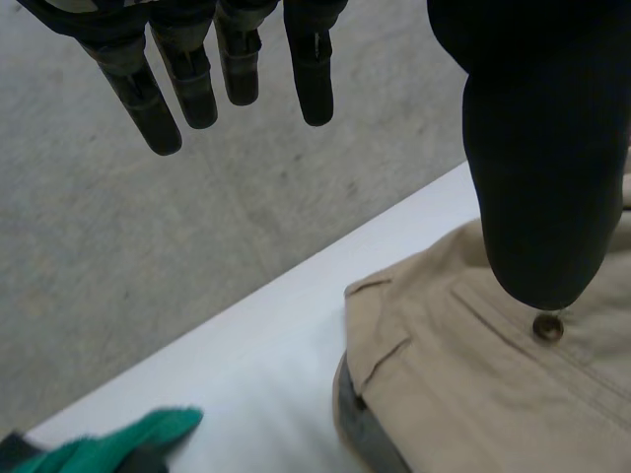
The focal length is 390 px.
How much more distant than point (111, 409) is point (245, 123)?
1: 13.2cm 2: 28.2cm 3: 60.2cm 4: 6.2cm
1: 13.2cm
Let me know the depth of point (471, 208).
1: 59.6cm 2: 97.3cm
1: 59.6cm
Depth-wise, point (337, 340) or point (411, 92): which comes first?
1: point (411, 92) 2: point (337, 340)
2: point (337, 340)
